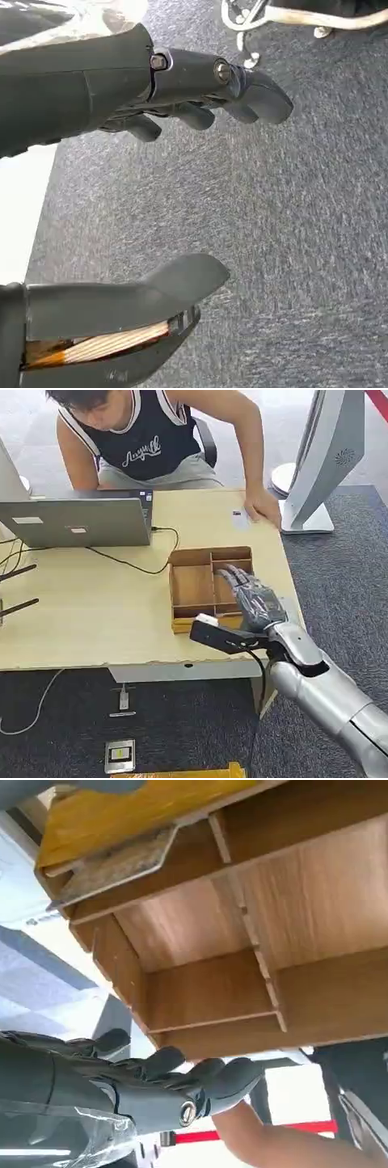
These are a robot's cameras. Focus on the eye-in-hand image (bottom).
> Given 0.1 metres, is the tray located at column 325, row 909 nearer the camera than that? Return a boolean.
false
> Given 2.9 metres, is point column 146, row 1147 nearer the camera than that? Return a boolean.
true
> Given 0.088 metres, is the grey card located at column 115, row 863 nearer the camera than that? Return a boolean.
false
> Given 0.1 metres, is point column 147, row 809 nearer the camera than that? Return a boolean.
false
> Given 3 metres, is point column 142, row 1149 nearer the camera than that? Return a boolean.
true
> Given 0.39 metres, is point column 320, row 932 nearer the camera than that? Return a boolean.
true
